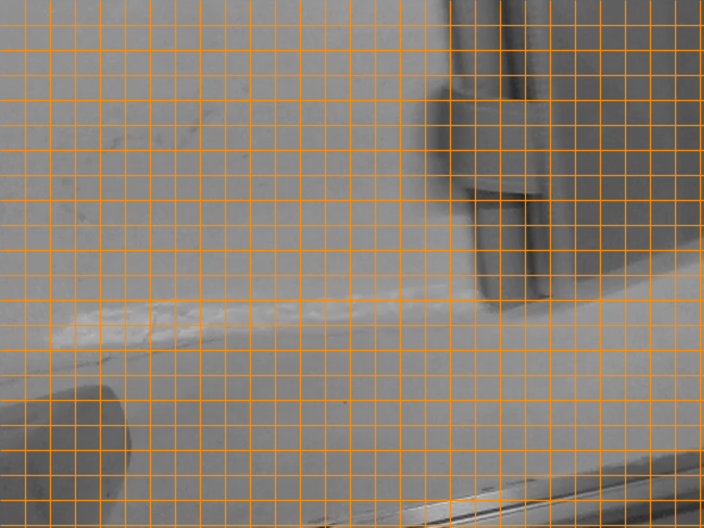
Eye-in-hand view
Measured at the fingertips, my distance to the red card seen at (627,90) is 9.5 centimetres.
